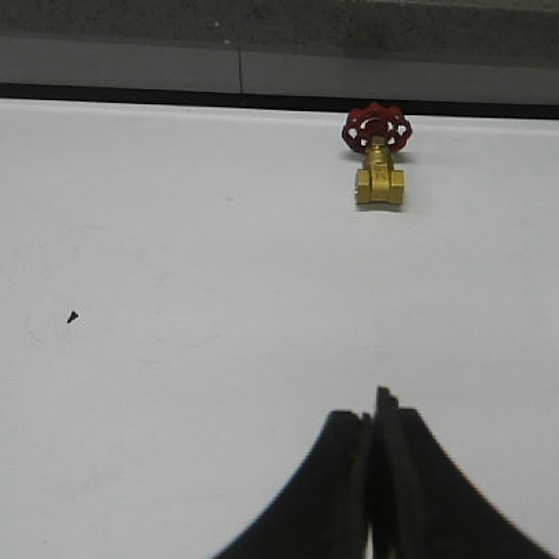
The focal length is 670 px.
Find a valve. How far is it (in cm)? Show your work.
Pixel: (377, 131)
Edge pixels: (377, 103), (377, 201)
Size in the image = 201 - 103 = 98 px
Physical size ≈ 7.3 cm
Depth = focal length · physical size / size in the image = 670 · 7.3 / 98 = 49.9 cm
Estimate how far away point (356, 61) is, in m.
0.54
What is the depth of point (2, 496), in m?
0.33
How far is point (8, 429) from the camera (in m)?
0.35
